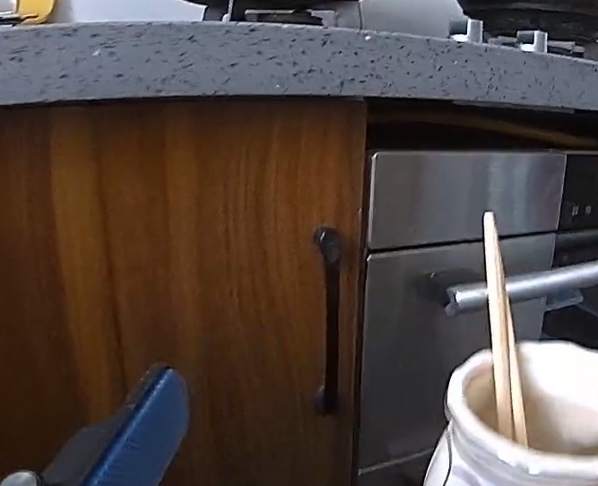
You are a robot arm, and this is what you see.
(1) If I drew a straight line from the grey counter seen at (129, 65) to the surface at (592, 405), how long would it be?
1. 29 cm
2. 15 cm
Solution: 1
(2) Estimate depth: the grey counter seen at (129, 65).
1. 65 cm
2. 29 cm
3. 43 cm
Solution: 2
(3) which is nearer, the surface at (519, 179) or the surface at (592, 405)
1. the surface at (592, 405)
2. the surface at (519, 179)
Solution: 1
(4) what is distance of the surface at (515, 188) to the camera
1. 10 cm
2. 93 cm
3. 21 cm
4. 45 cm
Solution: 4
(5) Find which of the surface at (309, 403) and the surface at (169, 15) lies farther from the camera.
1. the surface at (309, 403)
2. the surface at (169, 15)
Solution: 2
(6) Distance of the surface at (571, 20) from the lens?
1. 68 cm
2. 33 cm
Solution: 1
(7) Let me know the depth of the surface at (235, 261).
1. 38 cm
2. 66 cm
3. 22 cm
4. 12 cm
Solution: 1
